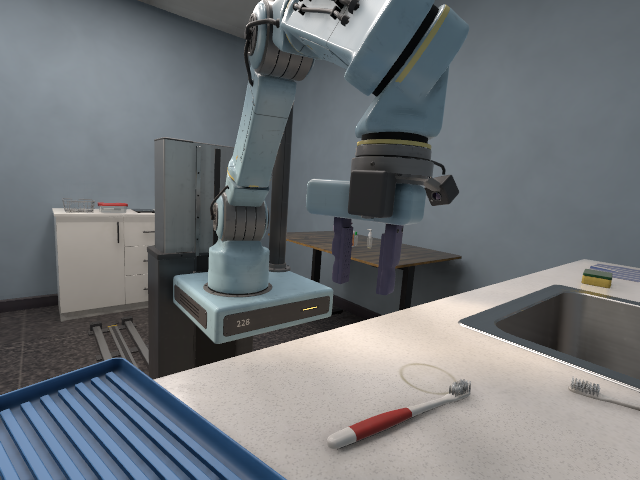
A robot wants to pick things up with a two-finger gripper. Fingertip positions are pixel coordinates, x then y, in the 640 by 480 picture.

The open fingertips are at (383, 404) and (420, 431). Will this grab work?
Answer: Yes

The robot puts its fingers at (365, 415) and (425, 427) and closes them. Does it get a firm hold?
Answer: No

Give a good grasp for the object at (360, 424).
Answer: [[397, 406], [420, 425]]

